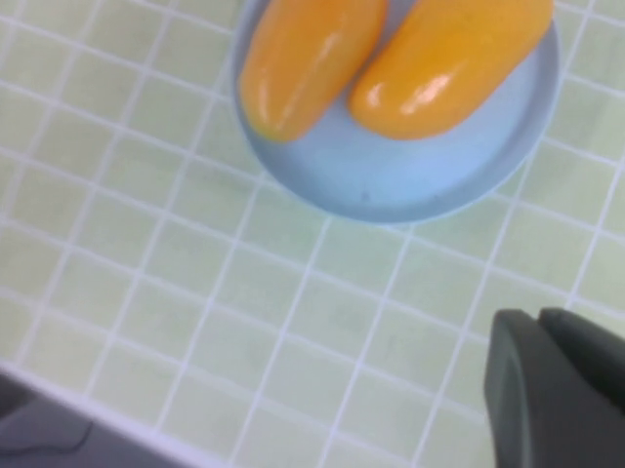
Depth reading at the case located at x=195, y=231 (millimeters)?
No case in view, so I can't say.
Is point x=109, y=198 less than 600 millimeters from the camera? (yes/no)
Yes.
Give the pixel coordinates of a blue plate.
x=391, y=179
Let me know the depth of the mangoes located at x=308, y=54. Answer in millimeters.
The depth is 313 millimeters.
